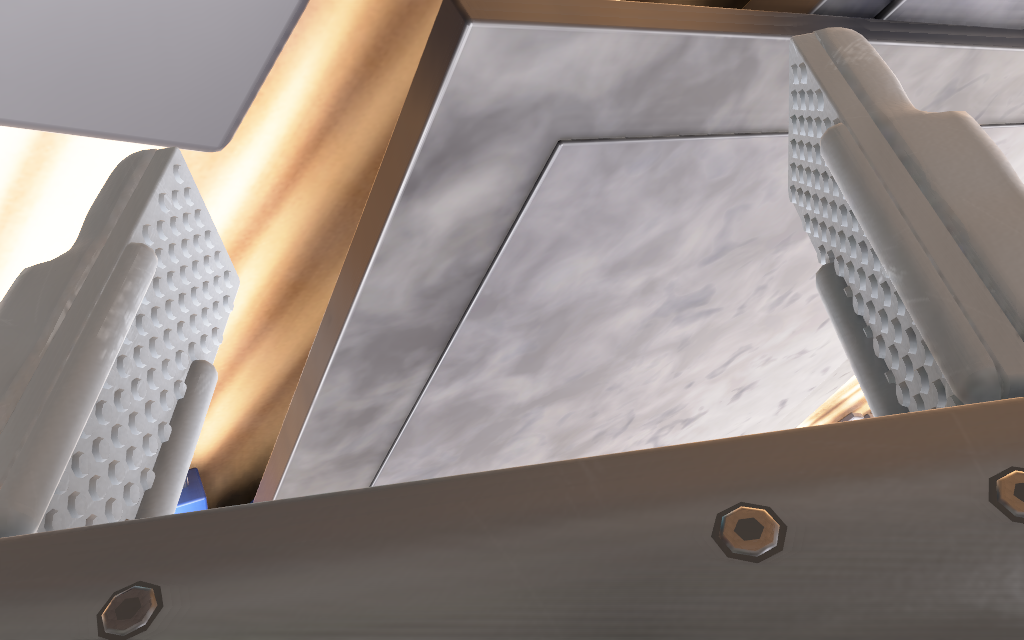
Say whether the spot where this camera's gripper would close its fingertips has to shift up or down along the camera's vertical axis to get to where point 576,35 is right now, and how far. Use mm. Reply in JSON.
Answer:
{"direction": "up", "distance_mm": 71}

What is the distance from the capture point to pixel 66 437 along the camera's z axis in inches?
3.97

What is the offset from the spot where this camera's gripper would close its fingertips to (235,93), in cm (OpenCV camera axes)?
(-8.8, -5.1, 15.7)

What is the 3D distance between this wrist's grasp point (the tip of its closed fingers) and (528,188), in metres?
0.222

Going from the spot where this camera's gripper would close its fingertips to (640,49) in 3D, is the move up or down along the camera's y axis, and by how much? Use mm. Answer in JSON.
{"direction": "up", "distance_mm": 72}

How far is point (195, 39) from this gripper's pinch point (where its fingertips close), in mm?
173

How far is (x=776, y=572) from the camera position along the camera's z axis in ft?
0.193

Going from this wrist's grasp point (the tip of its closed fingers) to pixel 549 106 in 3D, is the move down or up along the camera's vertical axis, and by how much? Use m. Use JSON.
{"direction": "up", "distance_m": 0.052}

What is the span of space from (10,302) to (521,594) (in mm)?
89

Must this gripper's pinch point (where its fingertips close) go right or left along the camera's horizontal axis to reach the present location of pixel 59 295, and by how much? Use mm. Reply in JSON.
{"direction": "left", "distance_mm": 53}

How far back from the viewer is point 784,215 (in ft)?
1.619

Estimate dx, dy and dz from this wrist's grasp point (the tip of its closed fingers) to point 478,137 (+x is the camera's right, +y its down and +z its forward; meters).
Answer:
(-0.009, -0.040, 0.180)

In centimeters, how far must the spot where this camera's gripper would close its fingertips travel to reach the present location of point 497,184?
21.0

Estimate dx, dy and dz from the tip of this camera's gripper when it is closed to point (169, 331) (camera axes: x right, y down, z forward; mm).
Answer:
(-46, 26, -18)

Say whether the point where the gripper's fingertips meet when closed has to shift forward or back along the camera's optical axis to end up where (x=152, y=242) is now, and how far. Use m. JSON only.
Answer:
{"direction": "back", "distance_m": 0.019}

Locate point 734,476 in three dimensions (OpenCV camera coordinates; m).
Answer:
(0.016, 0.011, 0.065)

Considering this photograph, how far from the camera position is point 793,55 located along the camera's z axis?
13.7cm

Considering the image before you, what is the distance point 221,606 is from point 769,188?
43.1 cm

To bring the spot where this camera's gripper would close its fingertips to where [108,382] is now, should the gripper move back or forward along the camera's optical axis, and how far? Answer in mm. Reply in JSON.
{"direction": "back", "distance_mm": 37}

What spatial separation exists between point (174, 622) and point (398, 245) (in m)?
0.303
